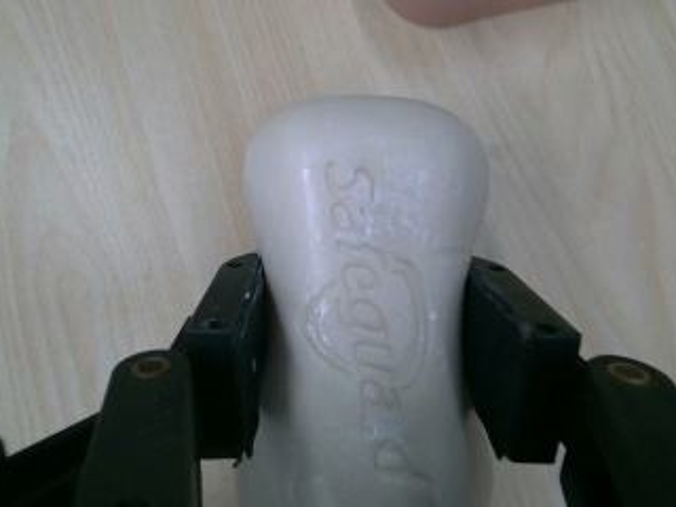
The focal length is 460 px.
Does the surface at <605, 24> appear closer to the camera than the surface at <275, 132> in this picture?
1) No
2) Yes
1
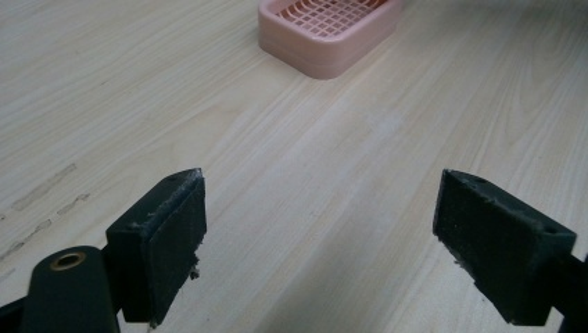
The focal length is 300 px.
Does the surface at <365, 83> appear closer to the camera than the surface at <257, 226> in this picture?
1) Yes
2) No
2
